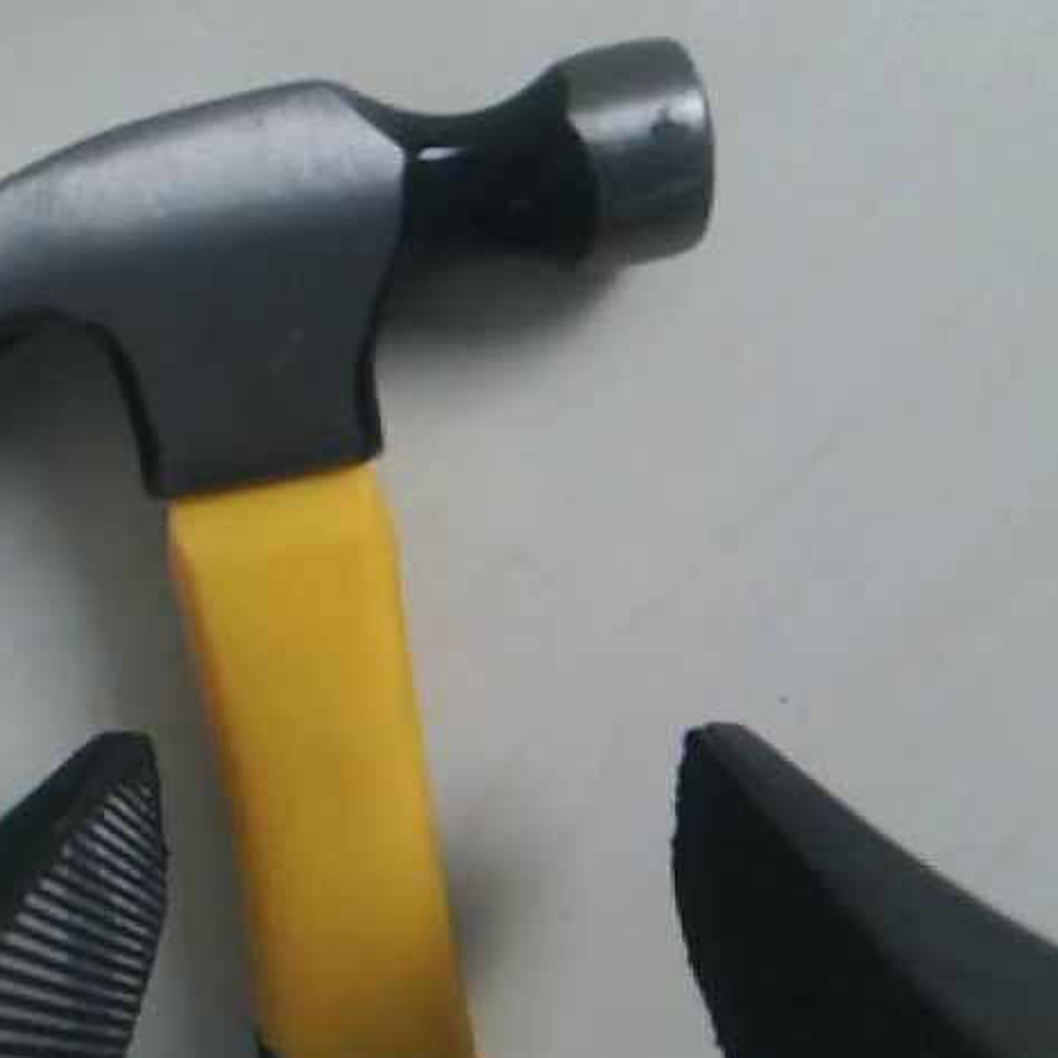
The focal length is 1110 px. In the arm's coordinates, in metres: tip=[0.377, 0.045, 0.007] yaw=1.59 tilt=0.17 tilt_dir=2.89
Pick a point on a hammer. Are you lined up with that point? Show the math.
Hammer: at (223, 239)
Where the gripper would land: (419, 794)
Offset right in the image ≈ -0.021 m
Offset up in the image ≈ 0.060 m
Image right, in the arm's axes = (cos(yaw), sin(yaw)) = (cos(1.59), sin(1.59)) = (-0.019, 1.000)
Image up, in the arm's axes = (-sin(yaw), cos(yaw)) = (-1.000, -0.019)
Move = offset right * image right + offset up * image up = -0.021 * (-0.019, 1.000) + 0.060 * (-1.000, -0.019) = (-0.060, -0.022) m
Target = tip + move = (0.377, 0.045) + (-0.060, -0.022) = (0.317, 0.023) m
Distance to move = sqrt((-0.060)^2 + (-0.022)^2) = 0.064 m
Lined up (within 0.02 m)? 0.064 >= 0.02, so no
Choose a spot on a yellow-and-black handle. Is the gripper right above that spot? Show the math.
Yellow-and-black handle: at (284, 567)
Where the gripper would land: (419, 794)
Offset right in the image ≈ -0.015 m
Offset up in the image ≈ 0.026 m
Image right, in the arm's axes = (cos(yaw), sin(yaw)) = (cos(1.59), sin(1.59)) = (-0.019, 1.000)
Image up, in the arm's axes = (-sin(yaw), cos(yaw)) = (-1.000, -0.019)
Move = offset right * image right + offset up * image up = -0.015 * (-0.019, 1.000) + 0.026 * (-1.000, -0.019) = (-0.026, -0.015) m
Target = tip + move = (0.377, 0.045) + (-0.026, -0.015) = (0.351, 0.030) m
Distance to move = sqrt((-0.026)^2 + (-0.015)^2) = 0.030 m
Lined up (within 0.02 m)? 0.030 >= 0.02, so no
